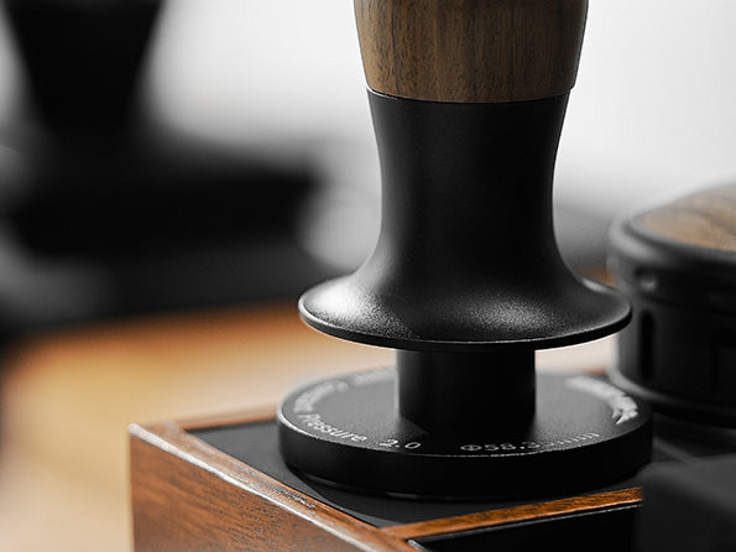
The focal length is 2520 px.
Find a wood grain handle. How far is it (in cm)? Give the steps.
Pixel: (470, 8)
Opposite edges: (354, 5), (586, 8)
Apparent size = √((586 - 354)² + (8 - 5)²) = 232 px
True size ≈ 3.5 cm
Distance from the camera = focal length · true size / apparent size = 2520 · 3.5 / 232 = 38.0 cm
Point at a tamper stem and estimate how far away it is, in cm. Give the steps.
Pixel: (466, 391)
Opposite edges: (398, 386), (534, 395)
Apparent size = √((534 - 398)² + (395 - 386)²) = 136 px
True size ≈ 2.2 cm
Distance from the camera = focal length · true size / apparent size = 2520 · 2.2 / 136 = 40.8 cm
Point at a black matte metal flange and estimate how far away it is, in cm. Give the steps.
Pixel: (471, 452)
Opposite edges: (282, 437), (650, 444)
Apparent size = √((650 - 282)² + (444 - 437)²) = 368 px
True size ≈ 5.8 cm
Distance from the camera = focal length · true size / apparent size = 2520 · 5.8 / 368 = 39.7 cm
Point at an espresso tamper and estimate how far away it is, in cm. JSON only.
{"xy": [466, 233], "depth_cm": 39.2}
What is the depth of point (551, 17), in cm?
37.9
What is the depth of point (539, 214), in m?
0.40
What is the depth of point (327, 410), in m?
0.42
